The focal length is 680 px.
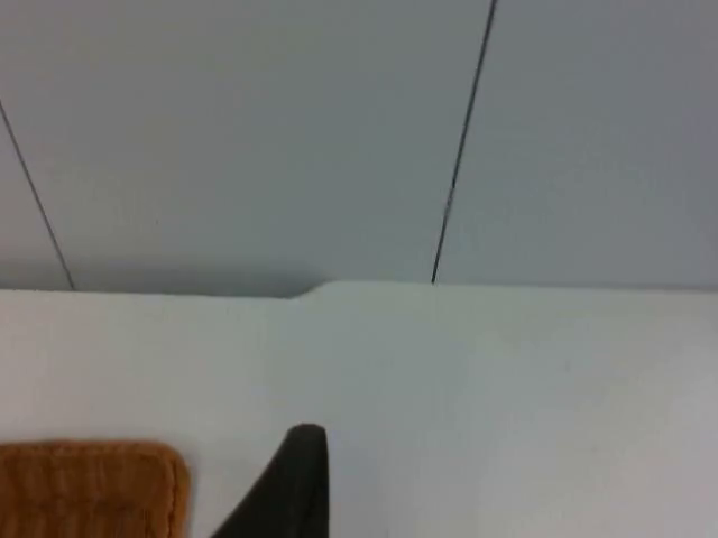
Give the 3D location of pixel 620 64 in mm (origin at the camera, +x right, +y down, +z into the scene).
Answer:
(213, -182, 559)

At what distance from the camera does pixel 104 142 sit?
2.048ft

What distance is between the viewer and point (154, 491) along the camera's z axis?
1.810 ft

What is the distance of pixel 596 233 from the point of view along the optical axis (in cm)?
71.4

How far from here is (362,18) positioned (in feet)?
1.735

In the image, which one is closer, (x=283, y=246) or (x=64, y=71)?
(x=64, y=71)

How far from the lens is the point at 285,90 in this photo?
0.579 metres

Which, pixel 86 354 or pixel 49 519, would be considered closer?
pixel 49 519

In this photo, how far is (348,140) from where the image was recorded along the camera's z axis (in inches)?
24.38

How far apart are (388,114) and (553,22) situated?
150 mm

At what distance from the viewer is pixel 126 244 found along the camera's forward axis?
72.9cm

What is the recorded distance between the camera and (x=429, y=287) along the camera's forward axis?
2.539ft

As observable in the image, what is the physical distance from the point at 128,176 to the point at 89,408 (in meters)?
0.222

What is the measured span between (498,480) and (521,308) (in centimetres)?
21.6

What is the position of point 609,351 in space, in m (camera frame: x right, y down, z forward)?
(0.264, 0.066, 0.722)

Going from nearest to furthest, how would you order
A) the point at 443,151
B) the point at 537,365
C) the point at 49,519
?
the point at 49,519, the point at 443,151, the point at 537,365

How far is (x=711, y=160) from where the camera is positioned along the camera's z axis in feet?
2.088

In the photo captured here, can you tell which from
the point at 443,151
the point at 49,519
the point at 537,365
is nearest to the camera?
the point at 49,519

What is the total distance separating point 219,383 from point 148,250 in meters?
0.174

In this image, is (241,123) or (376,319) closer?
(241,123)

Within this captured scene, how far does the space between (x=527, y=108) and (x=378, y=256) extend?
229 mm

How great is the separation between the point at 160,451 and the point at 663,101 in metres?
0.506

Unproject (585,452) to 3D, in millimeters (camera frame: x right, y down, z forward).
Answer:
(210, 152, 636)
